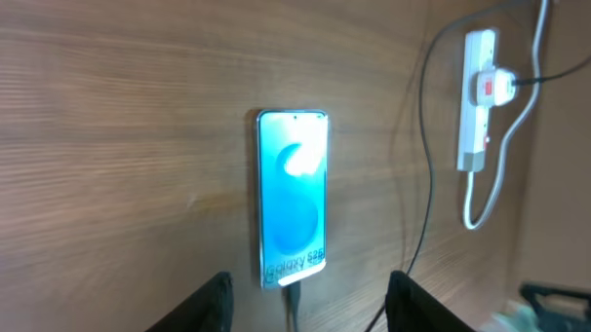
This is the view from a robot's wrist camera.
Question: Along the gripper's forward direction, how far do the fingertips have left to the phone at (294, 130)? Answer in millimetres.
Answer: 171 mm.

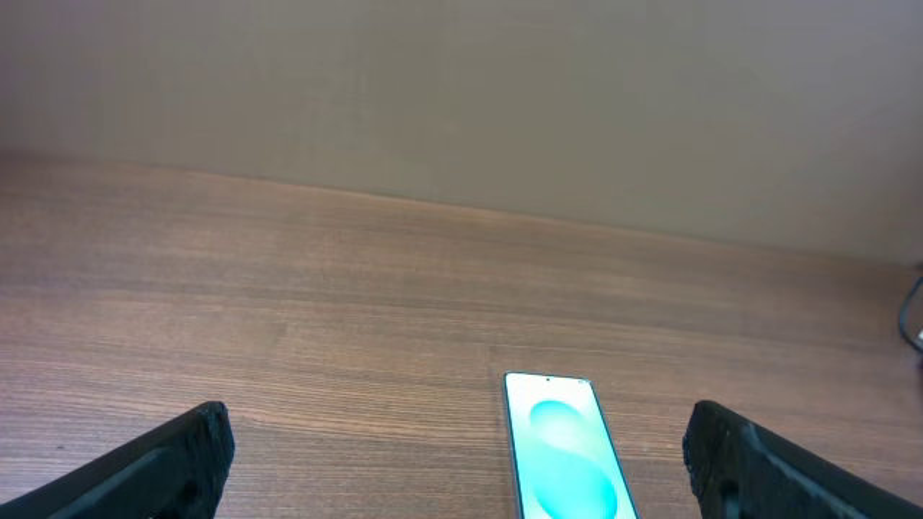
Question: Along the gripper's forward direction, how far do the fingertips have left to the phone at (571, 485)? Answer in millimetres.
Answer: 120 mm.

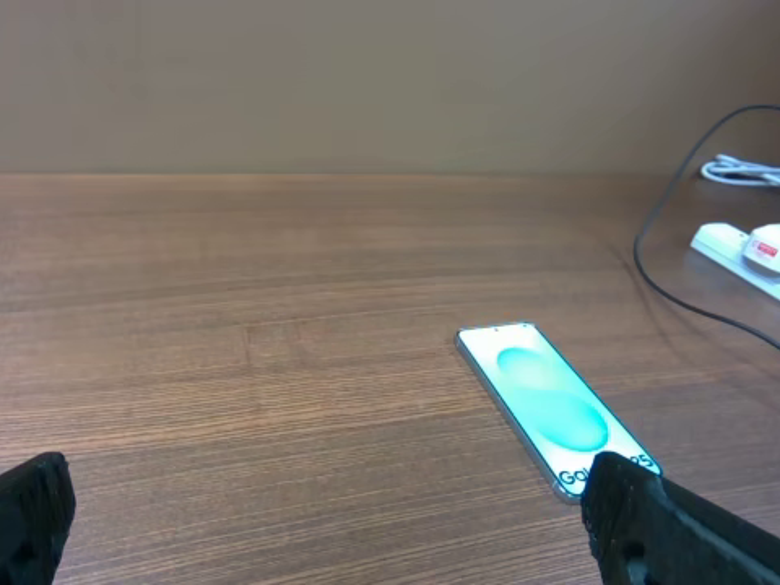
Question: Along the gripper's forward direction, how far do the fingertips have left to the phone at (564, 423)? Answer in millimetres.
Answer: 191 mm.

